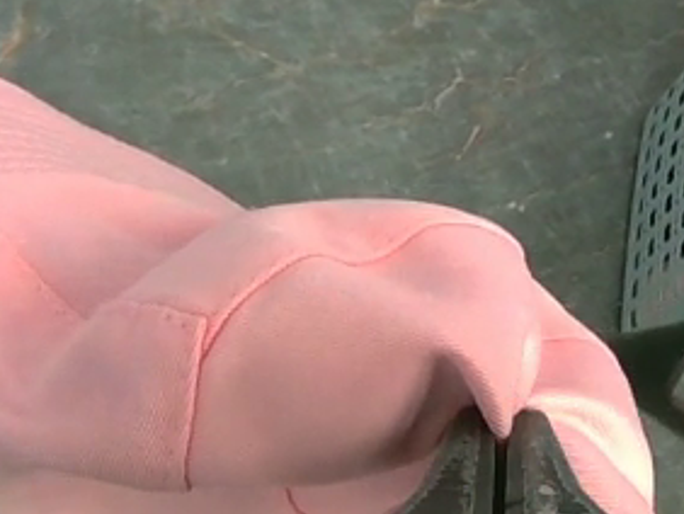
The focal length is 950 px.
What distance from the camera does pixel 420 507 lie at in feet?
0.326

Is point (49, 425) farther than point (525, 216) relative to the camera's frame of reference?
No

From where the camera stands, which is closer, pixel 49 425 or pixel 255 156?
pixel 49 425

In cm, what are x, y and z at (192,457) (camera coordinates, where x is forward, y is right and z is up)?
(15.6, -2.3, -3.2)

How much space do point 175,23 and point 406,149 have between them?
16.5 centimetres

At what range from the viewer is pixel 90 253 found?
0.187m

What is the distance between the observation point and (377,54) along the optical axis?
667 mm

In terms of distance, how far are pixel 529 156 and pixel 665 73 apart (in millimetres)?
161

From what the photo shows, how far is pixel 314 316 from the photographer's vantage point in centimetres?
14.9

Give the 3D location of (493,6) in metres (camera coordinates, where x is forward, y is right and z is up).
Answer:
(0.712, 0.115, 0.189)

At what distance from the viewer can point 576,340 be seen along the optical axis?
158 mm

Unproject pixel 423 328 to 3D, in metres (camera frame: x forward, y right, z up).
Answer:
(0.140, 0.012, -0.011)

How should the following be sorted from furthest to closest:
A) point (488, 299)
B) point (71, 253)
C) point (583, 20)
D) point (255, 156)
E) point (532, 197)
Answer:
point (583, 20)
point (532, 197)
point (255, 156)
point (71, 253)
point (488, 299)

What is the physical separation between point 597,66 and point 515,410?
0.636 m

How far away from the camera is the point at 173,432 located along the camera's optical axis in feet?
0.509

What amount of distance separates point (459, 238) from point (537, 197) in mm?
511

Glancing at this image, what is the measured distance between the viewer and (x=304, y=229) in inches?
6.49

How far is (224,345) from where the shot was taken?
0.500ft

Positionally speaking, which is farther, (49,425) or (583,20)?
(583,20)

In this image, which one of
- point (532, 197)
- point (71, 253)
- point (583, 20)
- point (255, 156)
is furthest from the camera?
point (583, 20)

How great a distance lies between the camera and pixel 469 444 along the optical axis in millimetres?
120

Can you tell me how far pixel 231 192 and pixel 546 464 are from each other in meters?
0.501

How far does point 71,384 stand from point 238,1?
521 millimetres
